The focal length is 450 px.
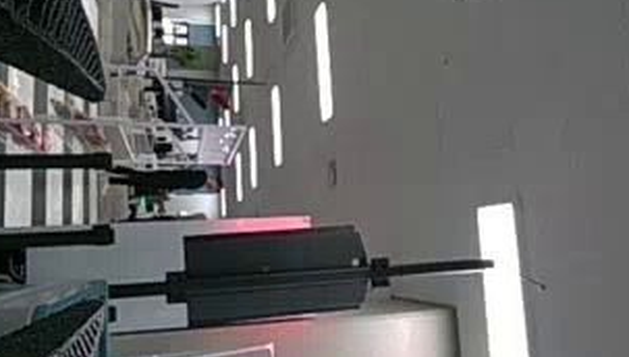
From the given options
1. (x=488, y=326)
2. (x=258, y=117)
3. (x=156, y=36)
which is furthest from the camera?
(x=258, y=117)

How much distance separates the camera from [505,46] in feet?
7.567

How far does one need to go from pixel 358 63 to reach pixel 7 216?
2925 mm

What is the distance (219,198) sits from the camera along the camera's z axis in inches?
258.58

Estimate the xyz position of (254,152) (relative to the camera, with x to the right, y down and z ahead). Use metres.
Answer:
(-0.929, -0.390, 6.814)

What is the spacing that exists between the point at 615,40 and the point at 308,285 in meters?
1.450

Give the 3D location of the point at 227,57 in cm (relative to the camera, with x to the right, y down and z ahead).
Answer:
(-123.7, -170.3, 631.5)

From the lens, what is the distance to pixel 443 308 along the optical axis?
2.668 m

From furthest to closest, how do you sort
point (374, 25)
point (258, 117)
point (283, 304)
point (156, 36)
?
1. point (258, 117)
2. point (156, 36)
3. point (374, 25)
4. point (283, 304)

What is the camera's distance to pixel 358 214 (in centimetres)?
390.9

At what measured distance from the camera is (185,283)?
1.525 m

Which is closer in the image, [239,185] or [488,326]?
[488,326]

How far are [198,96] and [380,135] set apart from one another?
3.727 metres

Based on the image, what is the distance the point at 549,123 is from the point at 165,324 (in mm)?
2034

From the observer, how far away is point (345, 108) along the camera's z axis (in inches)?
166.16

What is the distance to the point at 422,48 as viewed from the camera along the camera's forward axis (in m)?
3.023

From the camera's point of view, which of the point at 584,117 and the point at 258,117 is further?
the point at 258,117

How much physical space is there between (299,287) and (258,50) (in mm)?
5472

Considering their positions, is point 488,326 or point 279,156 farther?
point 279,156

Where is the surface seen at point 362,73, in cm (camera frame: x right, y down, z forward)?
(39.1, -88.2, 388.5)

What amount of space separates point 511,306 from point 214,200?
5.012 m

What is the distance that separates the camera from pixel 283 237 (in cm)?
175.7

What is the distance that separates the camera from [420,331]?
255.5 cm
